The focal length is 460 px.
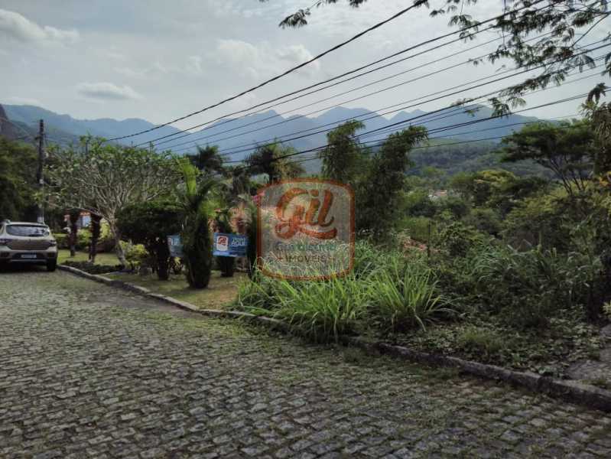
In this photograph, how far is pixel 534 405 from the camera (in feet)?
12.1

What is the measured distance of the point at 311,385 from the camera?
4.21 metres

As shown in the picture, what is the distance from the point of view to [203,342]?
584 cm

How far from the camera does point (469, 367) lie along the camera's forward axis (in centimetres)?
449

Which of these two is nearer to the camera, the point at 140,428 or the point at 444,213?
the point at 140,428

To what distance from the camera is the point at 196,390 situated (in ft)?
13.3

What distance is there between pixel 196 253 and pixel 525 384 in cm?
758

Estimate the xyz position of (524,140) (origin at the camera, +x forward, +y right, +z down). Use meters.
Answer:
(22.58, 10.70, -4.34)

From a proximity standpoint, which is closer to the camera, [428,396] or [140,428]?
[140,428]

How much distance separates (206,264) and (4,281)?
18.9ft

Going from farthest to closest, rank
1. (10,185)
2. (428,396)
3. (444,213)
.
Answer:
(10,185), (444,213), (428,396)

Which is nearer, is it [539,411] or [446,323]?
[539,411]

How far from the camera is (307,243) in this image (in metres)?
9.30

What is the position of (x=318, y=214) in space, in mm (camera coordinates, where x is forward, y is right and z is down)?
(13258, 372, -427)

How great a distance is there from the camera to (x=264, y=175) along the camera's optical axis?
110 ft

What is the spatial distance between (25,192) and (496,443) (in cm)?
3791

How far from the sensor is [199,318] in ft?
25.1

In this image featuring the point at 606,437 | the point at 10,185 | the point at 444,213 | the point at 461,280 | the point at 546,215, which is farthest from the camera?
the point at 10,185

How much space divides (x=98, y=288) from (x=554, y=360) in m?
10.1

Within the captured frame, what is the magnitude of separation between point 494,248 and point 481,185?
29.7m

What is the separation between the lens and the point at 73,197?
15.3 meters

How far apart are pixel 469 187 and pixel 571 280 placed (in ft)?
112

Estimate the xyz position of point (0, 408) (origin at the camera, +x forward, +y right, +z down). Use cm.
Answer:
(367, -242, 142)
